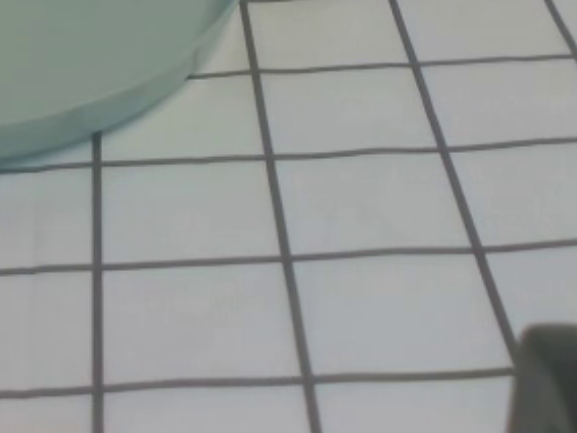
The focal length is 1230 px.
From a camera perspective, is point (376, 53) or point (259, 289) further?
point (376, 53)

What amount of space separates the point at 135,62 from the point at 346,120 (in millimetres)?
70

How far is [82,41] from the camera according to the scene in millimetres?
396

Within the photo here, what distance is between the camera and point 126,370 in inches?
11.86

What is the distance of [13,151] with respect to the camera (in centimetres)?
34.9

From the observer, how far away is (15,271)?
0.324 meters

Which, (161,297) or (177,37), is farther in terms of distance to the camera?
(177,37)

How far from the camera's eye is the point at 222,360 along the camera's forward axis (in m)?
0.306

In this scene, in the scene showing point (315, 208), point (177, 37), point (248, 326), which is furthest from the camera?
point (177, 37)

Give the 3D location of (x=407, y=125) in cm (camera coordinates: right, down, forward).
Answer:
(3.5, -2.8, 37.7)

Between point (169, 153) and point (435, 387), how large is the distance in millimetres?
108

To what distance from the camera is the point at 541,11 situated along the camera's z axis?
0.425 meters

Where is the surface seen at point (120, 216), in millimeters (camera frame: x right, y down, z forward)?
(-47, 0, 341)

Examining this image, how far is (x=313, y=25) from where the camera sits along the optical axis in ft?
1.356

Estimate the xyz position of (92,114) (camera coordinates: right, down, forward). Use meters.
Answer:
(-0.057, -0.030, 0.353)

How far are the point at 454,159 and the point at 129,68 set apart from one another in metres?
0.105

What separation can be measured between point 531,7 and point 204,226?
0.154 metres

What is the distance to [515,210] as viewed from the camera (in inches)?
13.86

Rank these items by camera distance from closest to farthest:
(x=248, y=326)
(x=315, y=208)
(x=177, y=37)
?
(x=248, y=326), (x=315, y=208), (x=177, y=37)

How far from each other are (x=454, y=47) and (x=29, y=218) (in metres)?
0.153

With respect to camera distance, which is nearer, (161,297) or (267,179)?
(161,297)

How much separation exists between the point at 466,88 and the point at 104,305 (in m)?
0.142

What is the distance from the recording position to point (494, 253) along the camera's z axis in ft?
1.114
